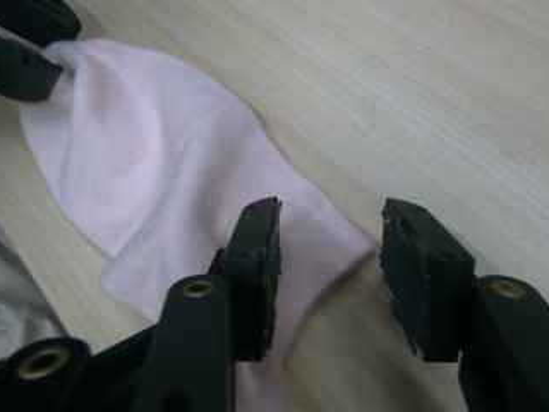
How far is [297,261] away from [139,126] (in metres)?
0.078

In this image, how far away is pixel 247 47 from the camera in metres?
0.154

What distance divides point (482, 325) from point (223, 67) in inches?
5.23

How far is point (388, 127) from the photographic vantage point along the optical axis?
5.02 inches

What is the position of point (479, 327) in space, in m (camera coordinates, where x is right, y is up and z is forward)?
(0.035, -0.021, 0.061)

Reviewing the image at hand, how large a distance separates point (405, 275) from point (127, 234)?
3.95 inches

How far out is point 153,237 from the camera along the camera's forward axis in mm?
111

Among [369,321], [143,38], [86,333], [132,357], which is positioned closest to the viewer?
[132,357]

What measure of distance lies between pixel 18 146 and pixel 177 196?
0.104m

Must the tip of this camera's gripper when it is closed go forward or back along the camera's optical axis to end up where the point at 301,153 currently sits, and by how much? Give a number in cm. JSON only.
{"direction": "forward", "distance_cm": 2.1}

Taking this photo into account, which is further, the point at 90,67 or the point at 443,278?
the point at 90,67

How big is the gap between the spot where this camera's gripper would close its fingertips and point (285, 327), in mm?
34

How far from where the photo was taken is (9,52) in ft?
0.444

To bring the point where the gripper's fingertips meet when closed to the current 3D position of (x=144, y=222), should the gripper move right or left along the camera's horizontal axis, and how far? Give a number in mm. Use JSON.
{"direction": "left", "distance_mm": 59}

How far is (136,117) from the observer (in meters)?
0.144

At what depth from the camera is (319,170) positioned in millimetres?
129

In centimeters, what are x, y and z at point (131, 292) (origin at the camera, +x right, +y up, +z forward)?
(-4.1, -2.5, 11.1)

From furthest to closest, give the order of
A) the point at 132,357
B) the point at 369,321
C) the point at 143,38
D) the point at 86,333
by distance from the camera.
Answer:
the point at 143,38 > the point at 86,333 > the point at 369,321 > the point at 132,357

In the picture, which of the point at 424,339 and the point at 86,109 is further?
the point at 86,109

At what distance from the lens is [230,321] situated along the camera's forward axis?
0.203ft

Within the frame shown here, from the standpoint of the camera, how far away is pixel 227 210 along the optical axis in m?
0.117

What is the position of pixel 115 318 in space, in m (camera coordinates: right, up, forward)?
(-0.054, -0.039, 0.132)

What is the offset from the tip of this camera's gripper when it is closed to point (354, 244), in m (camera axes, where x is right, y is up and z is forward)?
(0.009, -0.006, 0.007)

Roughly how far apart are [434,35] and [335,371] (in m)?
0.122

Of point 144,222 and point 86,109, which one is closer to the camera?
point 144,222

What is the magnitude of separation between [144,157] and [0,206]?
0.224 feet

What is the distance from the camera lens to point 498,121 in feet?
0.388
